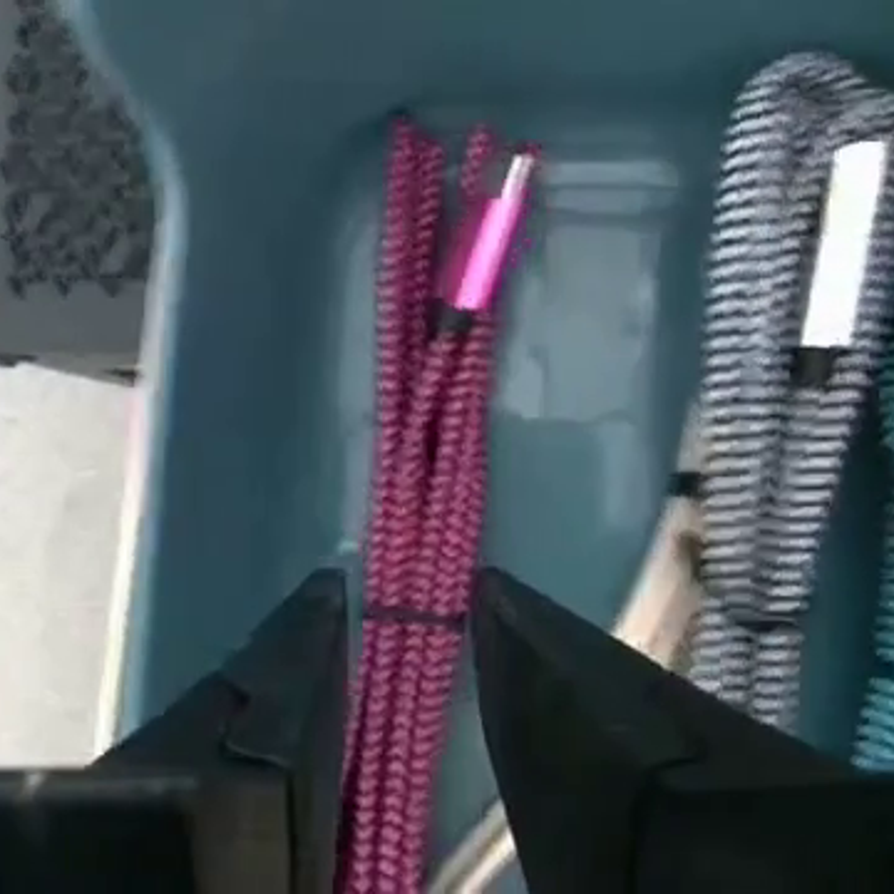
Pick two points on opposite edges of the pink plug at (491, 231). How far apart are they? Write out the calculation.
Actual size ≈ 2.6 cm
Edge pixels: (464, 309), (519, 155)
Size in pixels = √((519 - 464)² + (309 - 155)²) = 164 px
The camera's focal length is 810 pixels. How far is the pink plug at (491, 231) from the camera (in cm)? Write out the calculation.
Depth = focal length · actual size / size in pixels = 810 · 2.6 / 164 = 12.8 cm
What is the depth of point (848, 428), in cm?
11.2
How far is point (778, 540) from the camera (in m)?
0.115
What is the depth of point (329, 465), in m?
0.144
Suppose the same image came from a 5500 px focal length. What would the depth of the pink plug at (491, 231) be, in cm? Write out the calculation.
Depth = focal length · actual size / size in pixels = 5500 · 2.6 / 164 = 87.2 cm
